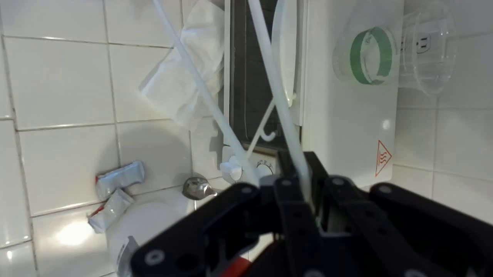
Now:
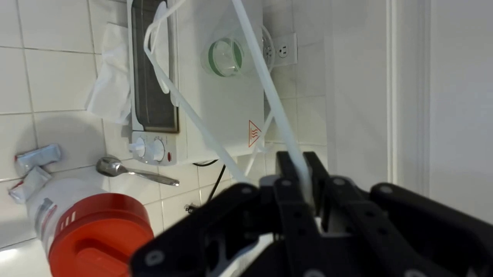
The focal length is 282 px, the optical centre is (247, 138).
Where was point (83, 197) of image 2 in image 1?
hidden
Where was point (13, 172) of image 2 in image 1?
[93, 195]
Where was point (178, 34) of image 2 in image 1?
[309, 22]
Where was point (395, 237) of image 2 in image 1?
on the gripper
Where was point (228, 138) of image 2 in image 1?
[354, 165]
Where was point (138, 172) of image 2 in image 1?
hidden
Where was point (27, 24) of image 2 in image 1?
[112, 14]
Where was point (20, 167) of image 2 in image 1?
[101, 190]
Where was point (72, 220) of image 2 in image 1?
out of view
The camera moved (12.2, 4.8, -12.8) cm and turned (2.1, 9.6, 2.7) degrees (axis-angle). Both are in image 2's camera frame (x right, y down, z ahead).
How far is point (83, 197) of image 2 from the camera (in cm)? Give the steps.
Match in image 1: hidden, so can't triangulate
Depth by eye: about 38.5 cm
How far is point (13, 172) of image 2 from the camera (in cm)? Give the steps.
Match in image 1: (93, 195)
Lens distortion: small
With the camera's turn undone = (93, 195) rotated by (-2.1, -9.6, -2.7) degrees = (27, 223)
Shift in y = 223 - 172 = 51 px
Pixels from centre = 223 - 138 = 85 px
Depth = (focal length * move down - pixels from centre * move ahead) / shift = (282 * 4.8 - 85 * (-12.8)) / 51 = (1353.6 - (-1088)) / 51 = 2441.6 / 51 = 47.9 cm
